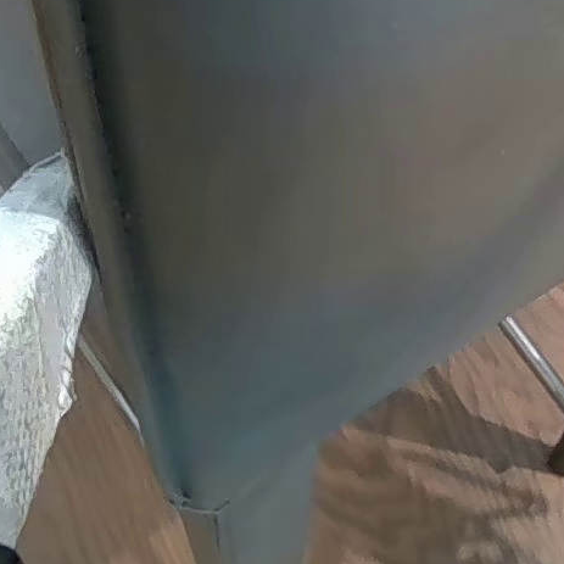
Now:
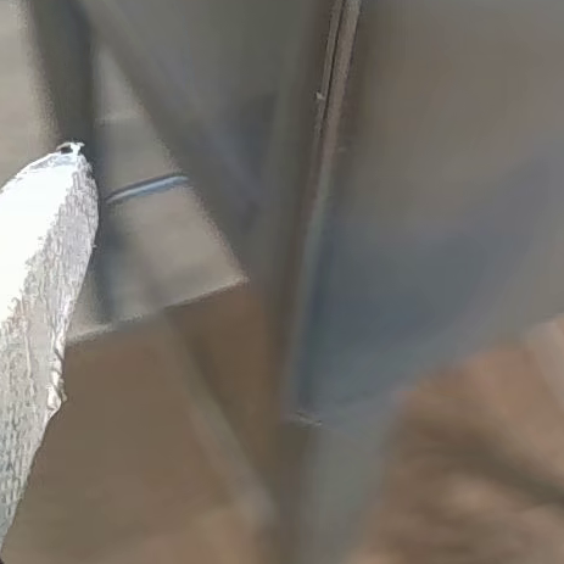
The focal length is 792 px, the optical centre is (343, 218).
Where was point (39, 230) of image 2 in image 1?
on the gripper
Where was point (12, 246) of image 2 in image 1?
on the gripper
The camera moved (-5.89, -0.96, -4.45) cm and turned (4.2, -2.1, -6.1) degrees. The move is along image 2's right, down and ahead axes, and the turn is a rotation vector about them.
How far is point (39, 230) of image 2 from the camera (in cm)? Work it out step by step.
In image 1: it moves with the camera, so can't triangulate
Depth by eye ≈ 10.1 cm
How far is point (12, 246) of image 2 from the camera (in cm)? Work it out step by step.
In image 1: it moves with the camera, so can't triangulate
Depth by eye ≈ 9.9 cm
